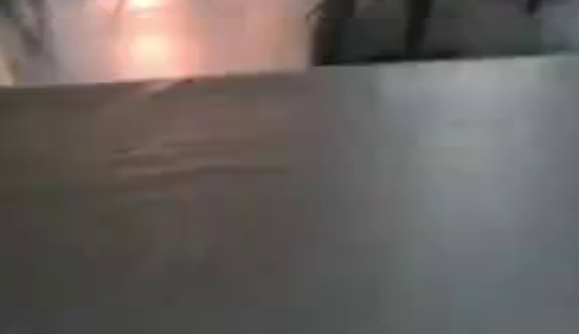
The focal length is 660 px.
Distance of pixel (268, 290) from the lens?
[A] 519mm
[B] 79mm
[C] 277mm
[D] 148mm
[C] 277mm
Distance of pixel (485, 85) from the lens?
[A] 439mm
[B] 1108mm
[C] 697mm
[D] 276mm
[A] 439mm
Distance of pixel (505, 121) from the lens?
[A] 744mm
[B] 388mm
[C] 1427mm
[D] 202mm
[B] 388mm
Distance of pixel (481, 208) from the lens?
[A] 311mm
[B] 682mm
[A] 311mm
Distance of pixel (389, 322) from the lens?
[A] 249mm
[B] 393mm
[A] 249mm
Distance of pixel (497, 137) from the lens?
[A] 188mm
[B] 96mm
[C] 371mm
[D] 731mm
[C] 371mm
